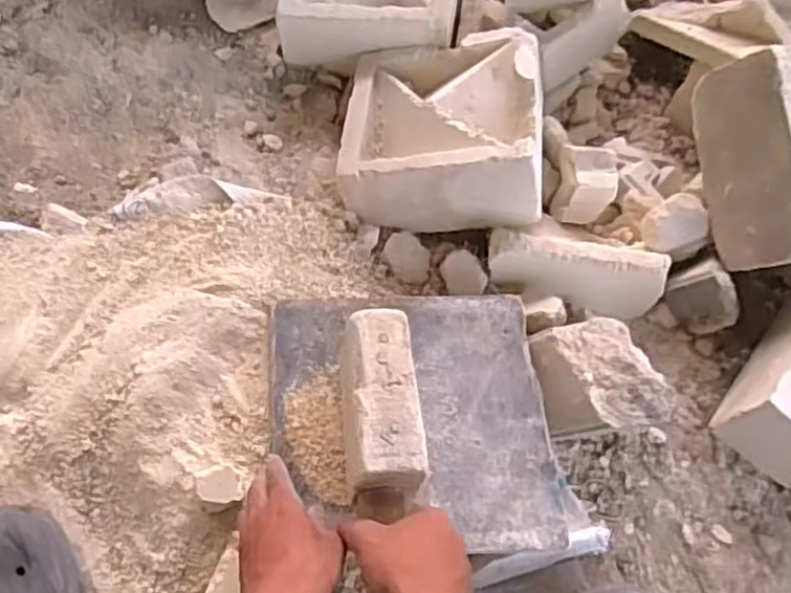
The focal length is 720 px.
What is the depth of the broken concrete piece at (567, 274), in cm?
74.3
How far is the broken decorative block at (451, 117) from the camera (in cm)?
80.0
